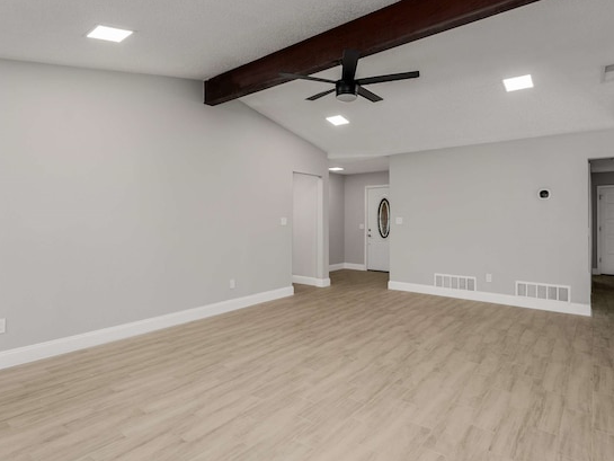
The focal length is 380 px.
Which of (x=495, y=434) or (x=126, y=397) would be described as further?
(x=126, y=397)

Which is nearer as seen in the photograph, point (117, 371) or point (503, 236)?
point (117, 371)

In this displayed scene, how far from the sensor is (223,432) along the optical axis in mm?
2408

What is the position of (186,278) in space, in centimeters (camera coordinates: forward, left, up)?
(484, 152, -61)

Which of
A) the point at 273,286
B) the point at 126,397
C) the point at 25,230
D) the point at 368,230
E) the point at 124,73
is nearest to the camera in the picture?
the point at 126,397

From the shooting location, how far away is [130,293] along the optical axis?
4308 millimetres

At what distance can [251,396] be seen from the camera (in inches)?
113

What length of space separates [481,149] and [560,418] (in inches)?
171

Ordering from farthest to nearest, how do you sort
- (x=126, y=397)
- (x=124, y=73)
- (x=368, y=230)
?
(x=368, y=230) → (x=124, y=73) → (x=126, y=397)

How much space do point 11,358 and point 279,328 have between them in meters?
2.57

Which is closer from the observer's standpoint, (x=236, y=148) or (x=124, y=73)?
(x=124, y=73)

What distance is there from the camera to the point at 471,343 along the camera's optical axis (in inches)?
158

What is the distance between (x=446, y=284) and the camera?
20.7ft

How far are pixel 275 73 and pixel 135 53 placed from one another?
4.35 ft

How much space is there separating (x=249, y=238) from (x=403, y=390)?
3.32 metres

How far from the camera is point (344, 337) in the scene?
422 cm

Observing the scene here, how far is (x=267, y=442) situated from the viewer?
2.30 m

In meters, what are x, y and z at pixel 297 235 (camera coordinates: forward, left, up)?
(7.62, 0.18, -0.08)

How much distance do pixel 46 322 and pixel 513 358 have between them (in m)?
4.44

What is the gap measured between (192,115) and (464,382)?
422 cm

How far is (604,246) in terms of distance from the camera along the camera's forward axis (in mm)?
8406

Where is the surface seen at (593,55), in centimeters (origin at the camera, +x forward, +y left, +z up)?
(332, -256, 156)

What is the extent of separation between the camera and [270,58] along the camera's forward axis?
3.84 meters
